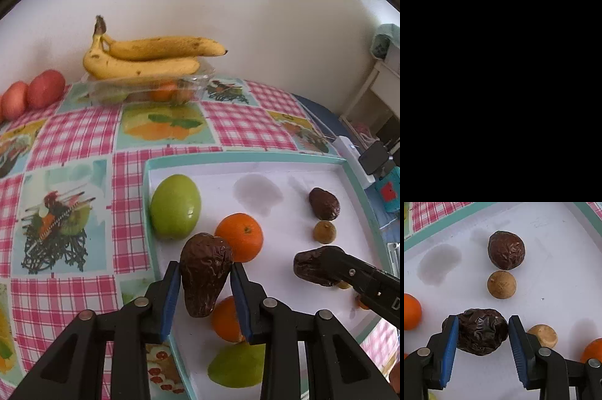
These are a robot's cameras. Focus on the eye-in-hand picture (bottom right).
Would you say the orange at pixel [600, 353] or the tray at pixel [566, 252] is farther from the camera? Format: JSON -> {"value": "tray"}
How wide do my fingers need to spread to hold the small brown fruit at pixel [501, 285] (centimetres)? Format: JSON -> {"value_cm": 2.6}
The small brown fruit at pixel [501, 285] — depth (centimetres)? Format: JSON -> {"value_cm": 14.4}
